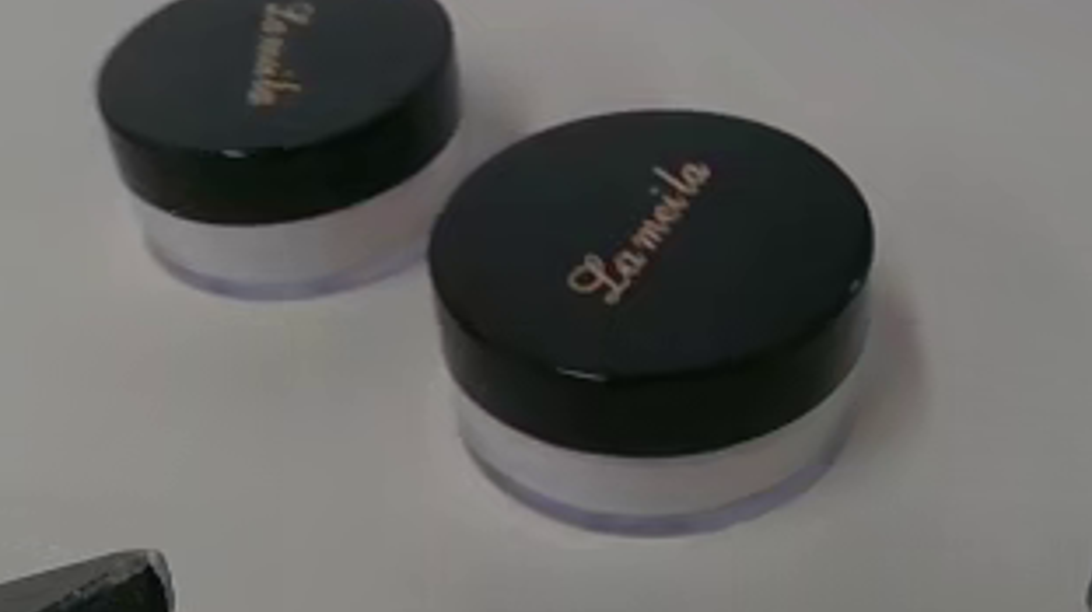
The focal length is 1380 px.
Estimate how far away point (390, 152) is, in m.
0.202
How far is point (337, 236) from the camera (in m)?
0.203
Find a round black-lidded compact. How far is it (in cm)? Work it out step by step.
Pixel: (285, 106)
Edges: (115, 152), (459, 114)
Size in the image = √((459 - 115)² + (152 - 114)²) = 346 px
True size ≈ 5.2 cm
Depth = focal length × true size / size in the image = 1380 × 5.2 / 346 = 20.7 cm
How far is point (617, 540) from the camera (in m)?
0.171
